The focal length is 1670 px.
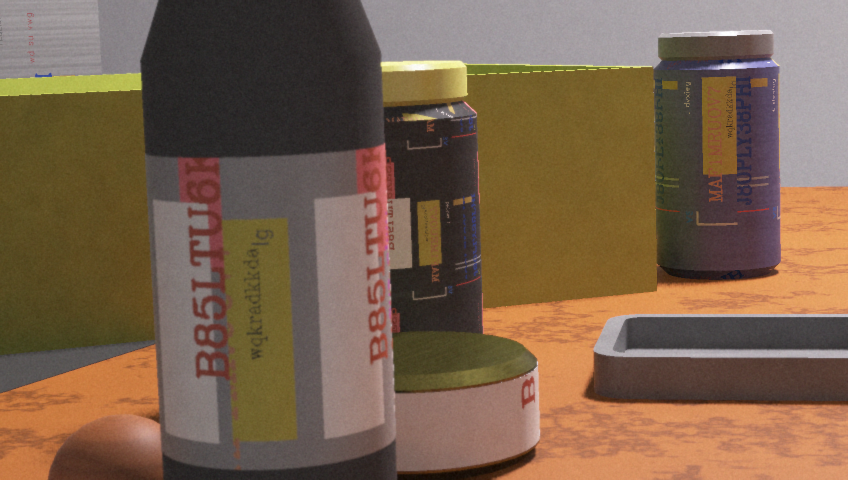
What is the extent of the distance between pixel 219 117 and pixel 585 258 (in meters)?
0.506

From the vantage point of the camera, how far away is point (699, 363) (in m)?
0.632

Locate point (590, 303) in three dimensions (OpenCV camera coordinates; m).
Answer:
(0.086, 0.033, 0.862)

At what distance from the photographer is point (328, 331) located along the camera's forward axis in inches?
15.70

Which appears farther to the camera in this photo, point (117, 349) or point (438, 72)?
point (117, 349)

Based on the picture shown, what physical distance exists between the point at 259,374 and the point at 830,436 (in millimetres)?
253

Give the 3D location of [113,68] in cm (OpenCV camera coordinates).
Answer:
(-73.6, -40.7, 394.9)

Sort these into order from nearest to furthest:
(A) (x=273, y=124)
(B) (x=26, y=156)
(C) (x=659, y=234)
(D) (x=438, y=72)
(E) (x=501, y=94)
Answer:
(A) (x=273, y=124) < (D) (x=438, y=72) < (B) (x=26, y=156) < (E) (x=501, y=94) < (C) (x=659, y=234)

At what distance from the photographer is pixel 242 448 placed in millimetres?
399

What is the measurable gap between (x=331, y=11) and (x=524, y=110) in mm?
464

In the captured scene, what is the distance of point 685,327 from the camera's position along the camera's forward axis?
28.34 inches

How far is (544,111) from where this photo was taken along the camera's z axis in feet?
2.817

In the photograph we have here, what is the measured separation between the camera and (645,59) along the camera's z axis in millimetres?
3147

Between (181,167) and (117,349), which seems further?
(117,349)

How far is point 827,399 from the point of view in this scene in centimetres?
62.5

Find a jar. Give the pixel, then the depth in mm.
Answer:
(717, 155), 911 mm

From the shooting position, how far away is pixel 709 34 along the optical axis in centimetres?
90.7

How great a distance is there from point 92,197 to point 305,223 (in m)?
0.408
